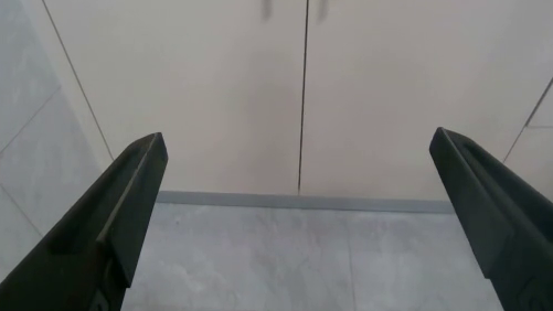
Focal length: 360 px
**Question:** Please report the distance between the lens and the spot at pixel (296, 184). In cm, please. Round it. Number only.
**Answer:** 84

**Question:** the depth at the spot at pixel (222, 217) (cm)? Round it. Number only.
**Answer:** 95

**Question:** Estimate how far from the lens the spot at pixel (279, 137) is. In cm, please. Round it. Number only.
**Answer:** 73

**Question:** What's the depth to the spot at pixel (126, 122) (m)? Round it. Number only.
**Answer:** 0.71

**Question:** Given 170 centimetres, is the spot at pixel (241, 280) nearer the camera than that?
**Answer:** Yes.

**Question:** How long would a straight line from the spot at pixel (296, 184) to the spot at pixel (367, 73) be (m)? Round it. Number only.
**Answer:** 0.32

